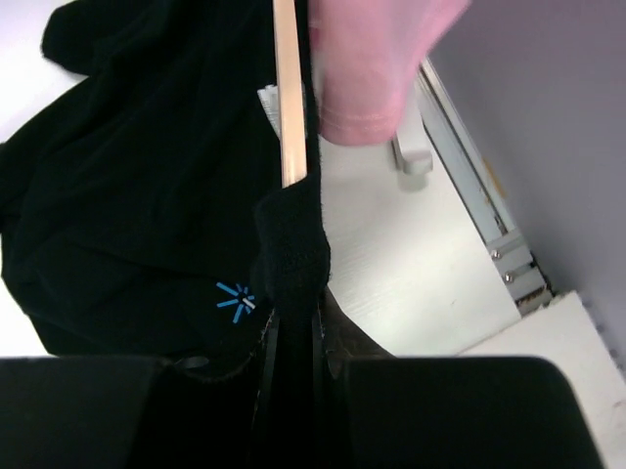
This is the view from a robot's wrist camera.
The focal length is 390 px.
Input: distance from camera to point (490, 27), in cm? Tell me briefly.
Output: Estimated at 35.1 centimeters.
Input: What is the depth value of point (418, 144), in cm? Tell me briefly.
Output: Maybe 38.2 centimeters.
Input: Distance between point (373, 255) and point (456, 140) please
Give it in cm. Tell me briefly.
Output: About 16.3 centimeters.
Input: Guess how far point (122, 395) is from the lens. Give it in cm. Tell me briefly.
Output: Looks like 3.3 centimeters.
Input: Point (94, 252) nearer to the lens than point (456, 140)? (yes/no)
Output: Yes.
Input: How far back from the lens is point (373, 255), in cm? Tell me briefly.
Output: I'd estimate 40.4 centimeters.
